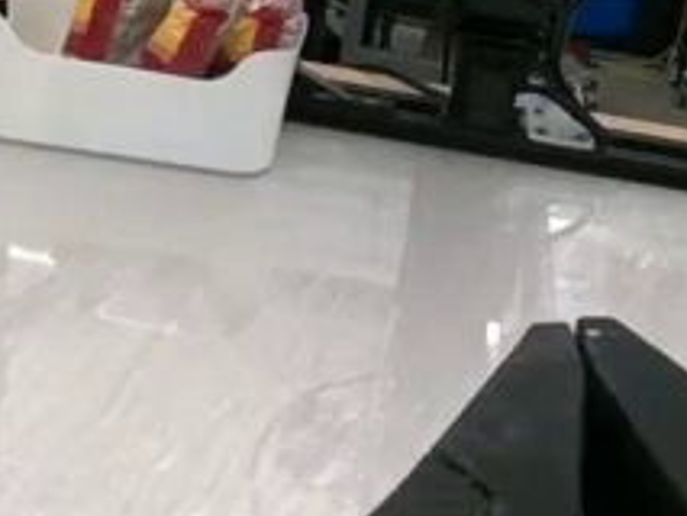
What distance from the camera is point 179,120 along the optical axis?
24.46 inches

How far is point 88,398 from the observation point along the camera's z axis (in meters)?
0.410

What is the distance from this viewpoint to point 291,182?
2.120 feet

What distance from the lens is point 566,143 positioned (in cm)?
74.2

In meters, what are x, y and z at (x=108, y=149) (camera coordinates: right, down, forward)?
(-0.137, -0.065, 0.634)

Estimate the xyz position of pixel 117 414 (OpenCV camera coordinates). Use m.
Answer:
(-0.082, 0.057, 0.404)

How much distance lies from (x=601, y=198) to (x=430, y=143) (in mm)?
130

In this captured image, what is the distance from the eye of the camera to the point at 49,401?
405 millimetres

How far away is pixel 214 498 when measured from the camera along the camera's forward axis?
36.6 centimetres

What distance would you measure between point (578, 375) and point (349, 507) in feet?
0.956

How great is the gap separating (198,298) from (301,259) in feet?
0.238

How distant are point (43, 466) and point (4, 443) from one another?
0.019m

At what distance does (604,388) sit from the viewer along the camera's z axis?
86 millimetres

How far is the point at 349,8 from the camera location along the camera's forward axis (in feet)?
8.683

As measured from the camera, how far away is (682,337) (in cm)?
51.9

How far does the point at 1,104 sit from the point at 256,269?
207 mm

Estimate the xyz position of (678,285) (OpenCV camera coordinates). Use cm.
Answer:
(19.2, 1.5, 57.8)
